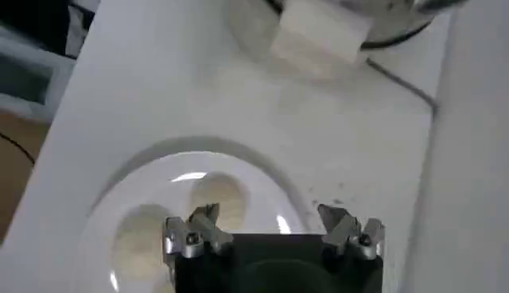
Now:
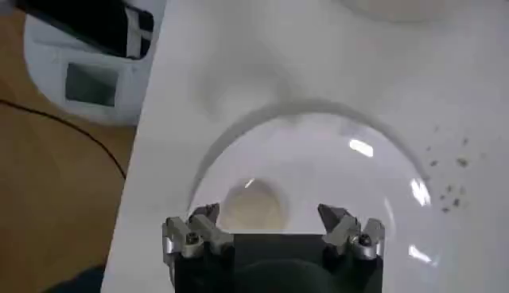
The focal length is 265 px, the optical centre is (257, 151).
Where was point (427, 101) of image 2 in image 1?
[315, 148]
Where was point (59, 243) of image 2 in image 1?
out of view
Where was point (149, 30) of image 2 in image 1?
hidden
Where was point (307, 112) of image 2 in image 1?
[210, 148]
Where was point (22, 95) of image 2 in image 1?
out of view
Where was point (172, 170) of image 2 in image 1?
[73, 190]
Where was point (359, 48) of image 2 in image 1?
[263, 96]
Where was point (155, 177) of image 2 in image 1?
[54, 196]
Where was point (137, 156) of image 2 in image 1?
[38, 174]
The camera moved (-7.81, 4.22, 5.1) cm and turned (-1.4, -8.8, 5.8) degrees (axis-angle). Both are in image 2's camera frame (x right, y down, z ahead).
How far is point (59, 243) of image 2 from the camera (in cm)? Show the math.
In image 1: out of view, so can't triangulate
Estimated depth ≈ 111.3 cm
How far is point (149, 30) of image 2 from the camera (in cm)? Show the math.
In image 1: hidden, so can't triangulate
Estimated depth ≈ 90.7 cm
